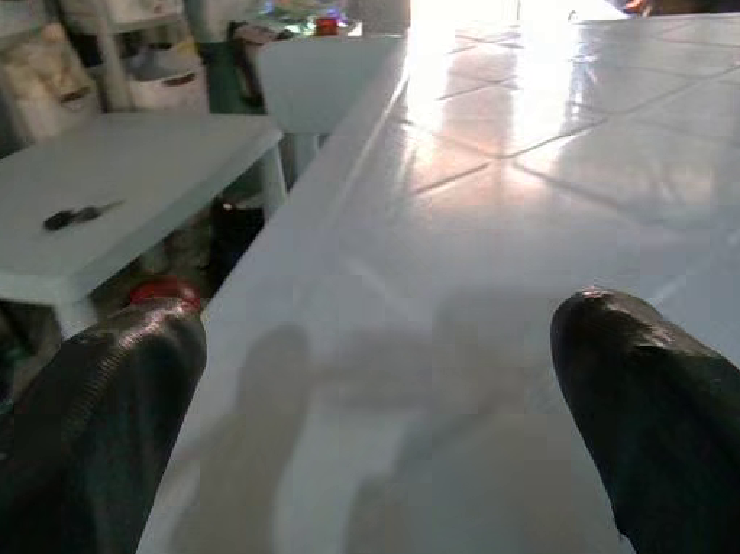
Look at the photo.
Tell me the distance from the viewpoint to point (687, 73). Use cm. Number only.
45.9
Report the point-to-point distance between point (717, 58) and point (687, 73). Use cm. Number only.
5.7
is point (717, 58) more distant from the lens than point (99, 343)
Yes.
What distance is there between point (384, 518) and point (293, 489), in cm? Number only.
2.3
How far is point (23, 45) located from point (99, 343), in cm? Number only.
133.7
Do you think point (23, 45) or point (293, 489) is closer to the camera?
point (293, 489)
